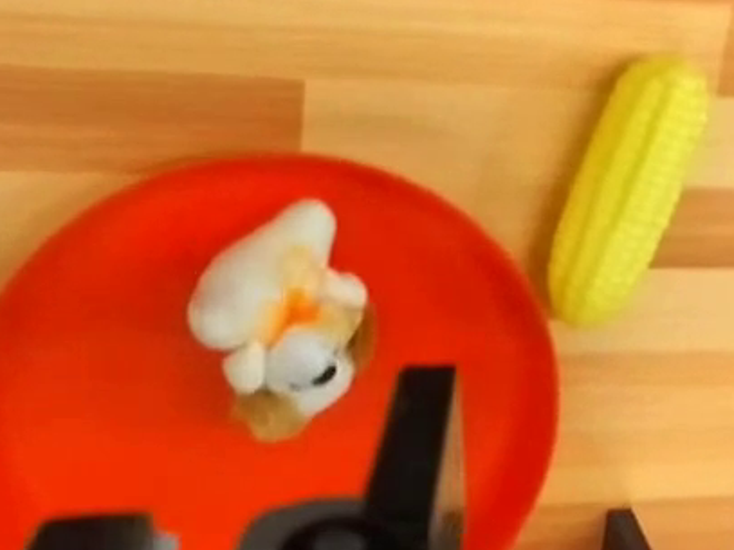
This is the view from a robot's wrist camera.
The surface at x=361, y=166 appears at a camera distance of 0.400 meters.
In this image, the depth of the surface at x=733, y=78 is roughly 0.420 meters.
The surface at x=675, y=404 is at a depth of 0.463 meters.
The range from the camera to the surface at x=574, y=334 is 0.447 meters.
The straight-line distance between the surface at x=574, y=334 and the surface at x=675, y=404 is 0.050 meters.
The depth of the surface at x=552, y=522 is 0.471 meters.
